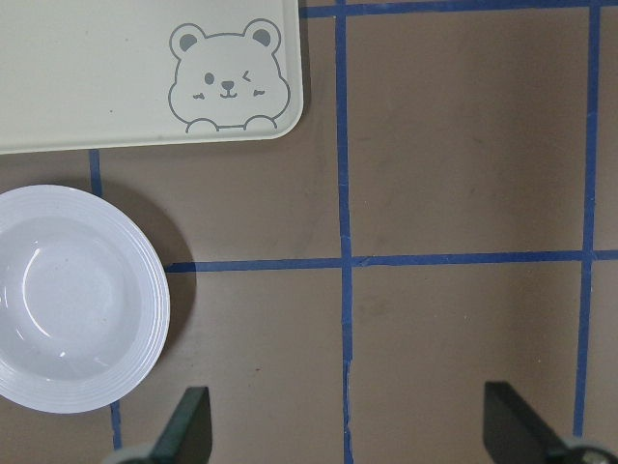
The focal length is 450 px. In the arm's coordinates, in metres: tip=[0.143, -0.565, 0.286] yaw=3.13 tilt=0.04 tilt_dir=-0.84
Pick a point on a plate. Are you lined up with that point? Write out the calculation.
Plate: pixel (84, 295)
Going straight down, the gripper lands at: (333, 273)
Error right in the picture: about -0.250 m
Error up in the picture: about -0.019 m
Picture right, in the arm's axes = (cos(yaw), sin(yaw)) = (cos(3.13), sin(3.13)) = (-1.000, 0.012)
Picture up, in the arm's axes = (-sin(yaw), cos(yaw)) = (-0.012, -1.000)
Move = error right * picture right + error up * picture up = -0.250 * (-1.000, 0.012) + (-0.019) * (-0.012, -1.000) = (0.250, 0.016) m
Goal = tip + move = (0.143, -0.565) + (0.250, 0.016) = (0.393, -0.549) m
Distance to move = sqrt(0.250^2 + 0.016^2) = 0.251 m
Lined up (within 0.02 m)? 0.251 >= 0.02, so no
